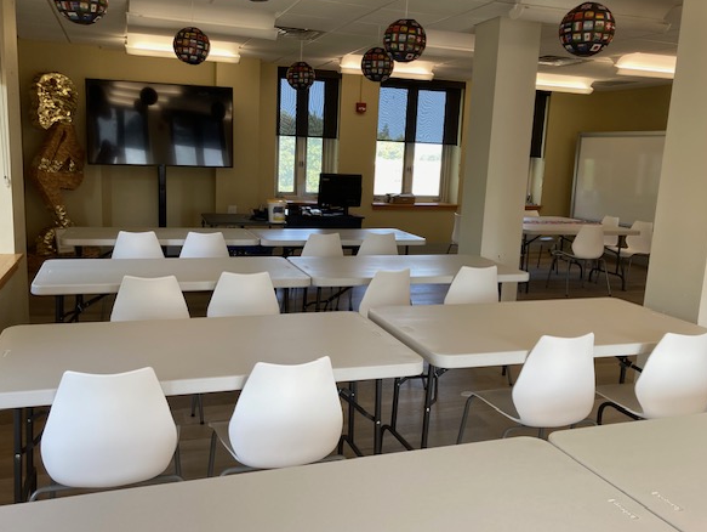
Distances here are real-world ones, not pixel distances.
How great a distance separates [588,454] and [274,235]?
14.7ft

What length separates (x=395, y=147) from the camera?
10539mm

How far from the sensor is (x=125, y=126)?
8.22 metres

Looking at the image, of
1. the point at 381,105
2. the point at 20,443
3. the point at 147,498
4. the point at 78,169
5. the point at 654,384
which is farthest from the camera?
the point at 381,105

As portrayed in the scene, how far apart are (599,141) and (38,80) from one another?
28.3ft

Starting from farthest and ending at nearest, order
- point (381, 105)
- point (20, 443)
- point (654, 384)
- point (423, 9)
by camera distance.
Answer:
point (381, 105) > point (423, 9) > point (654, 384) > point (20, 443)

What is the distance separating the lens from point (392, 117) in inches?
409

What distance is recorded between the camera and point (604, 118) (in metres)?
11.5

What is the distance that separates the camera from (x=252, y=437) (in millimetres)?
2178

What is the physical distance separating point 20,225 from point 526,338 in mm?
3632

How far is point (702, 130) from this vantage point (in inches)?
142

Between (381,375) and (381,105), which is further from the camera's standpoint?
(381,105)

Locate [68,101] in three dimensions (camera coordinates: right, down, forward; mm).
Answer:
(-3553, -2048, 7914)

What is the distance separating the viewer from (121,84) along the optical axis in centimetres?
816

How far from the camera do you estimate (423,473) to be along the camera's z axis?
65.1 inches

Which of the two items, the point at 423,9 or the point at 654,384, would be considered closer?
the point at 654,384

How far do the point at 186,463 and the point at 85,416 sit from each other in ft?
4.67

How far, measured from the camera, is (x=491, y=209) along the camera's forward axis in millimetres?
6103

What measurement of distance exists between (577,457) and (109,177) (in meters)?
8.20

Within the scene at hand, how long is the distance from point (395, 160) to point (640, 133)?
3.83 m

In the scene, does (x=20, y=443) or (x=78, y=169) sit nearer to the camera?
(x=20, y=443)

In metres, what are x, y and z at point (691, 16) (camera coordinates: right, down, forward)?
(1.93, -1.42, 3.68)

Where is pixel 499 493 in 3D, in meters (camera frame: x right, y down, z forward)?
(0.35, 0.55, 1.57)
